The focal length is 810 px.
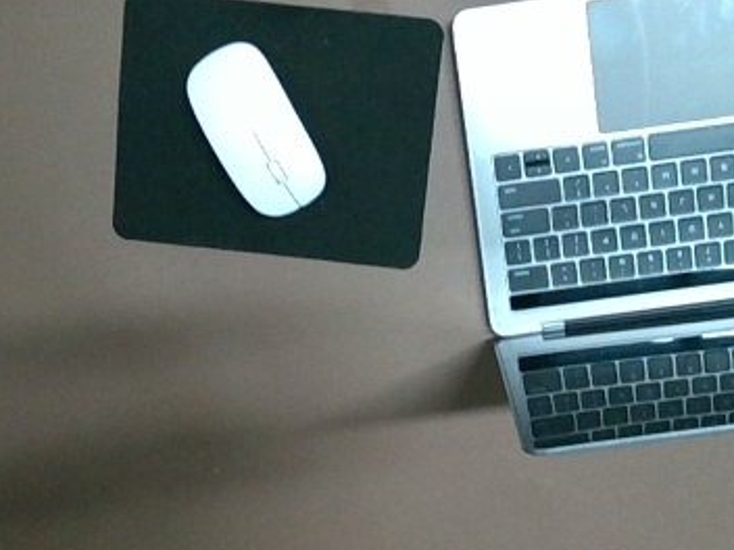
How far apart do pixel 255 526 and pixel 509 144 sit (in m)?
0.313

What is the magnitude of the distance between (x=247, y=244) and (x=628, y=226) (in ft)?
0.814

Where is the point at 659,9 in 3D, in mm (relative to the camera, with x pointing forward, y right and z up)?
(491, 182, 165)

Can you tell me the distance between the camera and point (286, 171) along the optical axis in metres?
0.510

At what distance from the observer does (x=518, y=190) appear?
0.514 meters

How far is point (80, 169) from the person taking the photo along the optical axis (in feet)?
1.759

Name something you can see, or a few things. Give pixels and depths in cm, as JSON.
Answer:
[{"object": "laptop", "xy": [707, 140], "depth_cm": 50.0}]

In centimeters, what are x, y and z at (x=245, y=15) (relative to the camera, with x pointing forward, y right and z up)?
(51.3, -7.7, 16.4)

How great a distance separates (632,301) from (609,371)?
4.17 inches

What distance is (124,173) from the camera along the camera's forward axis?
1.753 feet

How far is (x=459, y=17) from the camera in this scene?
499 millimetres

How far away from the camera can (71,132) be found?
53.3 centimetres

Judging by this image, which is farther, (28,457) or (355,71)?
(28,457)

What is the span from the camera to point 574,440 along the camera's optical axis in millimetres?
341

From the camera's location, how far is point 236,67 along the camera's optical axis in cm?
50.5

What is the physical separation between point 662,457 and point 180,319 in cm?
33.9

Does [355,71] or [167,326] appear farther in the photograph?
[167,326]
